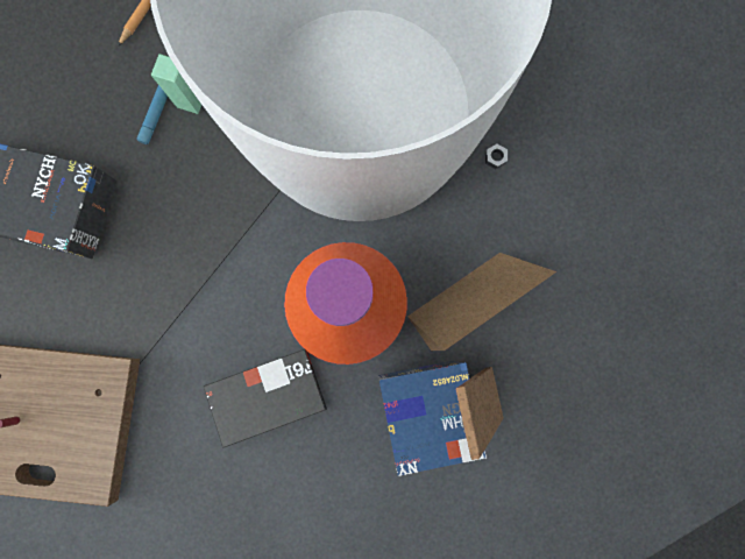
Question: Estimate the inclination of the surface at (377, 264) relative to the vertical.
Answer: 29 degrees

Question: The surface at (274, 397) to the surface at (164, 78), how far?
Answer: 25 centimeters

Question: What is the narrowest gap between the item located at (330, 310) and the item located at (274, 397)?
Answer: 1 centimeter

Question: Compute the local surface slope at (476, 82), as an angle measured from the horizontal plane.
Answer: 83 degrees

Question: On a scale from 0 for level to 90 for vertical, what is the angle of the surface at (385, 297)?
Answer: 61 degrees

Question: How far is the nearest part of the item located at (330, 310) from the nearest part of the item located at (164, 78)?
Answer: 18 centimeters

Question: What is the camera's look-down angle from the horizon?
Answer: 83 degrees

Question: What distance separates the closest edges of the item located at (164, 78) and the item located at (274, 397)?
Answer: 21 centimeters

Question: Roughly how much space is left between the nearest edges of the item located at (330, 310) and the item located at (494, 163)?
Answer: 13 centimeters

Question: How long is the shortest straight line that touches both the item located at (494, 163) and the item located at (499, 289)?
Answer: 7 centimeters

